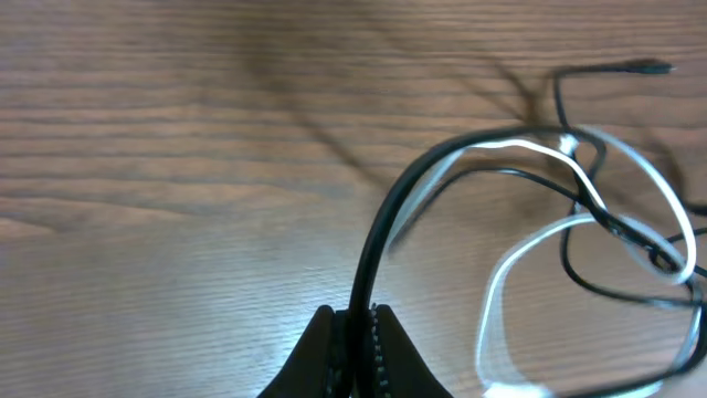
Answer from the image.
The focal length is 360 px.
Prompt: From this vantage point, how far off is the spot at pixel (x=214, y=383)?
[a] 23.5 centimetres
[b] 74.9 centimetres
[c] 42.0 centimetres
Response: [a] 23.5 centimetres

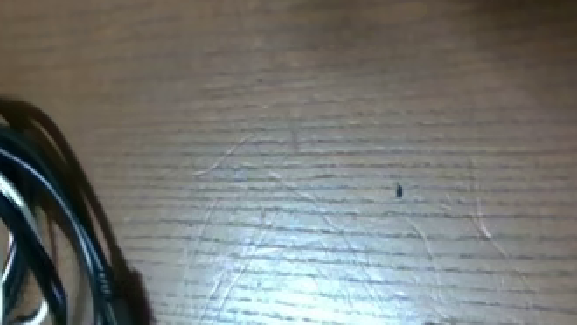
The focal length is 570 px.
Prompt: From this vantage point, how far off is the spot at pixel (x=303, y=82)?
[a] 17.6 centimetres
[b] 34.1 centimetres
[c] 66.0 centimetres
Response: [a] 17.6 centimetres

